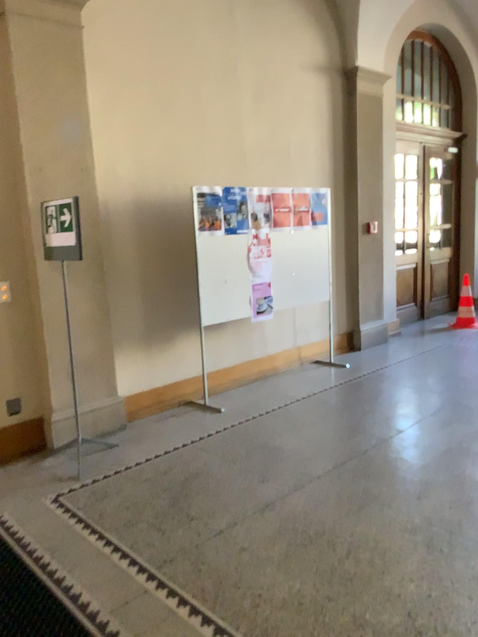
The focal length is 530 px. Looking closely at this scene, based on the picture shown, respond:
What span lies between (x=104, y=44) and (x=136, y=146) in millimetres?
775

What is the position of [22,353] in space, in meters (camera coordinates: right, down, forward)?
(-1.57, 0.31, 3.84)

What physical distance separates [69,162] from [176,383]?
6.85ft

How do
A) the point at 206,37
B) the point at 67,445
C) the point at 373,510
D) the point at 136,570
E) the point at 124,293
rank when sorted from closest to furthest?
the point at 136,570
the point at 373,510
the point at 67,445
the point at 124,293
the point at 206,37

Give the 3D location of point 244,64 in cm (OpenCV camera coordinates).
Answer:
(6, -231, 494)

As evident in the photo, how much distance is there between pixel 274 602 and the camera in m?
2.19

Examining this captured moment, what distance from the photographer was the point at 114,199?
13.9 feet

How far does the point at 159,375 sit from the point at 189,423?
0.60 meters

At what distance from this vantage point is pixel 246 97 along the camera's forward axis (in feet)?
16.3

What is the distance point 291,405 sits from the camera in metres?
4.54

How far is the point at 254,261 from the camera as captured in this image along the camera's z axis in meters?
4.91

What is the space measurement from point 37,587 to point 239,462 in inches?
58.5

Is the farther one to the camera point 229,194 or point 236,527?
point 229,194

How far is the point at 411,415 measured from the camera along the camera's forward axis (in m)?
4.17

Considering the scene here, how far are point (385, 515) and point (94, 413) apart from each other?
2335 mm

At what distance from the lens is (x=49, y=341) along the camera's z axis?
3850 mm

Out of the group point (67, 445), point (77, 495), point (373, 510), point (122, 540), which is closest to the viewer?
point (122, 540)

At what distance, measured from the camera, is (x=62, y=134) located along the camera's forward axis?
12.4 ft

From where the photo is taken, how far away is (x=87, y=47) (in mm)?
3959

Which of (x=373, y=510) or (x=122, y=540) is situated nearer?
(x=122, y=540)

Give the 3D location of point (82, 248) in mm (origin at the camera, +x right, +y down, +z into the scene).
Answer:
(-1151, -463, 3893)

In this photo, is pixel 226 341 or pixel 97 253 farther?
pixel 226 341

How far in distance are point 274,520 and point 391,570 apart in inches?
26.3
